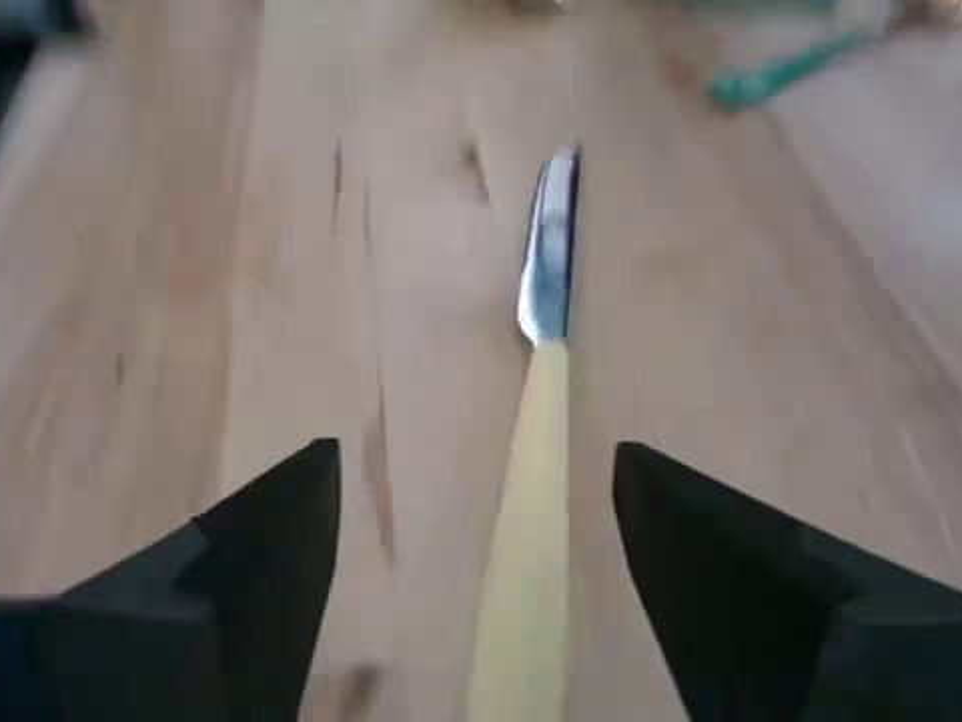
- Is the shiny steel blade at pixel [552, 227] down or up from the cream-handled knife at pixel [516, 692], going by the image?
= up
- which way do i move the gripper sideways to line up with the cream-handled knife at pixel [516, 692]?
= right
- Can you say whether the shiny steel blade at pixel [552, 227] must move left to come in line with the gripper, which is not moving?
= yes
